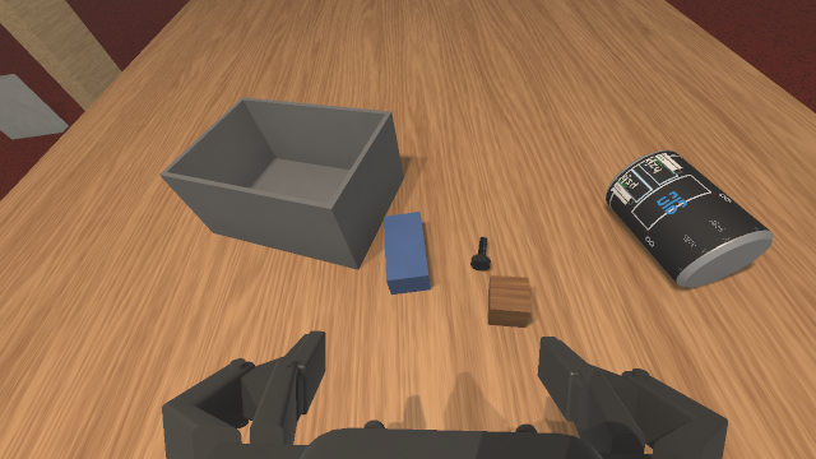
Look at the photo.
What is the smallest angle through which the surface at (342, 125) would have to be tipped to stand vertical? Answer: Roughly 0°.
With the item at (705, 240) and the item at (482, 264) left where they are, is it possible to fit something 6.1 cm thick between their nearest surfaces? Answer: Yes.
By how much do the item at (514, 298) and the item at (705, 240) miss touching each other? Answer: Roughly 11.5 cm.
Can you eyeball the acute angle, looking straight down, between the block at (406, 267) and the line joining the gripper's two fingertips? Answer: Roughly 84°.
